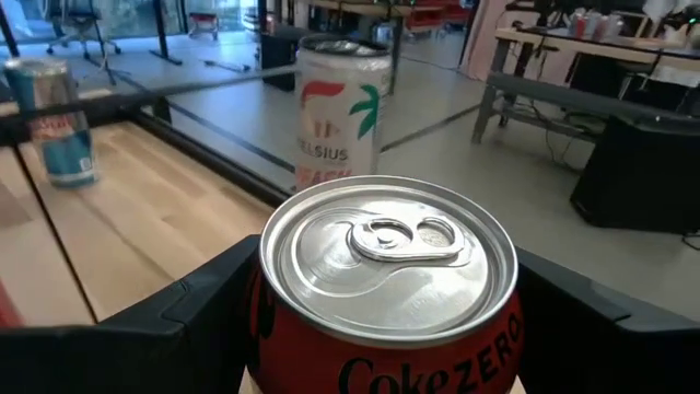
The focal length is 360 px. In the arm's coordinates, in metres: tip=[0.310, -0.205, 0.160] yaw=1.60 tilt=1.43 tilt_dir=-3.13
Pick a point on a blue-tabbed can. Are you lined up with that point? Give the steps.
Blue-tabbed can: at (39, 78)
Where the gripper would land, going straight down: (383, 255)
Offset right in the picture ≈ -0.316 m
Offset up in the picture ≈ 0.274 m
Picture right, in the arm's axes = (cos(yaw), sin(yaw)) = (cos(1.60), sin(1.60)) = (-0.029, 1.000)
Picture up, in the arm's axes = (-sin(yaw), cos(yaw)) = (-1.000, -0.029)
Move = offset right · picture right + offset up · picture up = -0.316 · (-0.029, 1.000) + 0.274 · (-1.000, -0.029) = (-0.265, -0.324) m
Goal = tip + move = (0.310, -0.205) + (-0.265, -0.324) = (0.045, -0.529) m
Length of the move = √((-0.265)² + (-0.324)²) = 0.419 m
Lined up (within 0.02 m)? 0.419 ≥ 0.02, so no
